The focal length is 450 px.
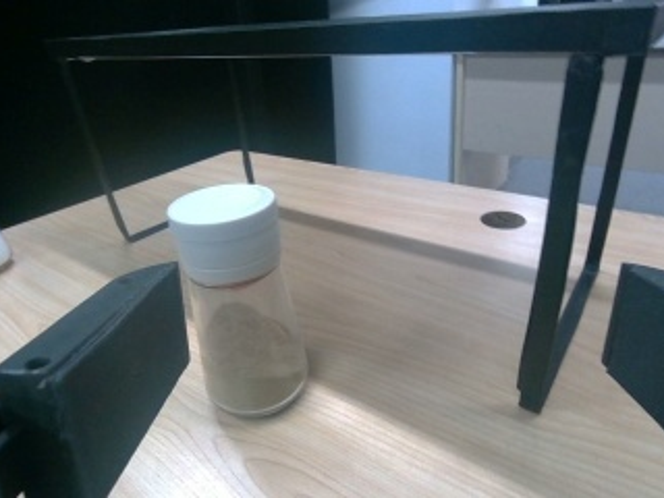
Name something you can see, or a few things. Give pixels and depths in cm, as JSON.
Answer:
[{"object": "brown-powder shaker", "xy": [235, 301], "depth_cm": 29.3}]

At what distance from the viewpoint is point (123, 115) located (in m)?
1.152

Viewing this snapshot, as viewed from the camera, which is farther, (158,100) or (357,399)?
(158,100)

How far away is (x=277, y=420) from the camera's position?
1.093 feet

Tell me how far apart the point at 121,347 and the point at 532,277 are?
1.554ft

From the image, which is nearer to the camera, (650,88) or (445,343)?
(445,343)

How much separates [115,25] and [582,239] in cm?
112.8

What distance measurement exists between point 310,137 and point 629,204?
1435 mm

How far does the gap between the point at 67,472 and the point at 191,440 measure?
0.287 m

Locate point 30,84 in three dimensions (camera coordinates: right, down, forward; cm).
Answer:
(-63.5, -34.8, 97.6)

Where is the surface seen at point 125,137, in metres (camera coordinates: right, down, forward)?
(-0.520, -0.281, 1.164)

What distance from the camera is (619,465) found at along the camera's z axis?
268mm

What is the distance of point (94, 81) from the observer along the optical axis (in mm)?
1083

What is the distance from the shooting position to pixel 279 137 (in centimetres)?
180.2

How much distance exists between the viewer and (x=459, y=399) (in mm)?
333

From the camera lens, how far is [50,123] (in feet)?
3.339

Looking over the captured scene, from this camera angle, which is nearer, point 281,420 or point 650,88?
point 281,420

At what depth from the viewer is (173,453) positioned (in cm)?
31.4
